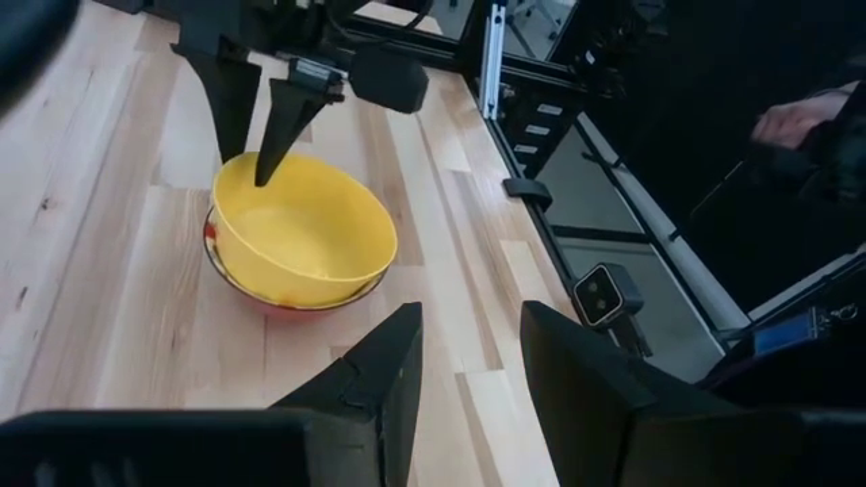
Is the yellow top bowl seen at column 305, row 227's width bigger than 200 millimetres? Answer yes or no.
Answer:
no
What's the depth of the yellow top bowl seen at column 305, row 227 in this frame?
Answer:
About 32.8 centimetres from the camera.
